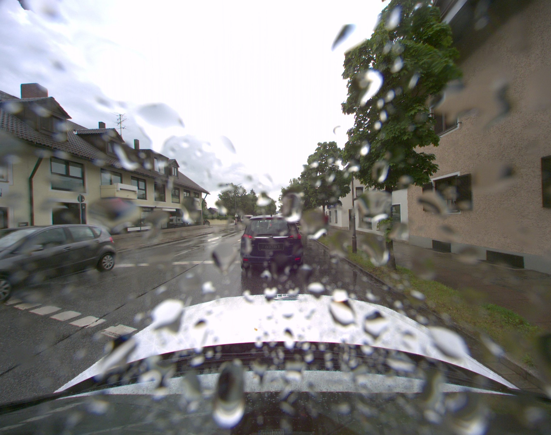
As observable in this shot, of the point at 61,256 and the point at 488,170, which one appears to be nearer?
the point at 61,256

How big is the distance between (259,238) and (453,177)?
720cm

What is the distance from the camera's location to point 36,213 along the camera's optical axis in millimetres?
12426

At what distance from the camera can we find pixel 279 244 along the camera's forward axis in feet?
18.1

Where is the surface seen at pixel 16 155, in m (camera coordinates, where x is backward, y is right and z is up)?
(-11.55, -14.75, 3.36)

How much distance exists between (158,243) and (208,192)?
24778mm

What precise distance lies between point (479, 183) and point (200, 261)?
940 centimetres

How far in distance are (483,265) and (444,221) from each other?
7.22 feet

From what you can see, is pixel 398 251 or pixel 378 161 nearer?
pixel 378 161

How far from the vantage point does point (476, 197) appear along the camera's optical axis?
6.41 m

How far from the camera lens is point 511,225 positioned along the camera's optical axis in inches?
214

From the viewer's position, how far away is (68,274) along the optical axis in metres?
5.41

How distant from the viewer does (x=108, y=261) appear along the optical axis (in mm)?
6648

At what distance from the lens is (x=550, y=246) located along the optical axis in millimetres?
4632

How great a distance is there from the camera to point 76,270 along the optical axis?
5.54m

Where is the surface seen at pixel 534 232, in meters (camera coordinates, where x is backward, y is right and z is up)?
(-4.94, 6.10, -0.38)

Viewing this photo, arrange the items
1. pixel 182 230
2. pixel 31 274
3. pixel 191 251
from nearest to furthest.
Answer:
1. pixel 31 274
2. pixel 191 251
3. pixel 182 230

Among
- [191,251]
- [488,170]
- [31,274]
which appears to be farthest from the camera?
[191,251]

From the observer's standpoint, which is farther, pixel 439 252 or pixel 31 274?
pixel 439 252

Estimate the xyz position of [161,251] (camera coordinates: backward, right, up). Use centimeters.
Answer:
(-1051, -601, -177)

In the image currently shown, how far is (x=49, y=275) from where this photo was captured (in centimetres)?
497

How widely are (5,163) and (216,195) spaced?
145 ft

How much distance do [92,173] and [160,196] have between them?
1006 cm
